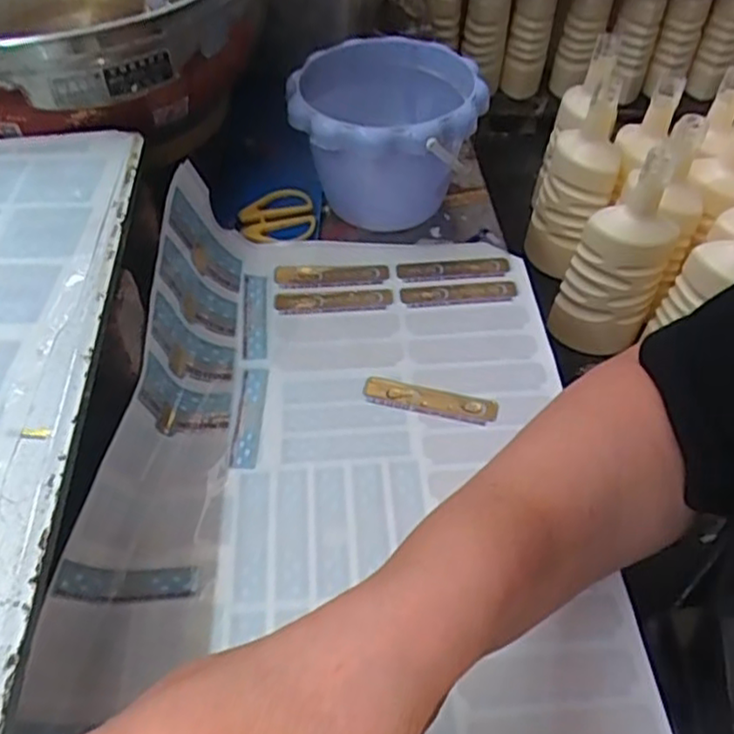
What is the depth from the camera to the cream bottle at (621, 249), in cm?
77.1
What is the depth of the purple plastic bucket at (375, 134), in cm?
56.7
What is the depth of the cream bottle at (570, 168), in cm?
87.6
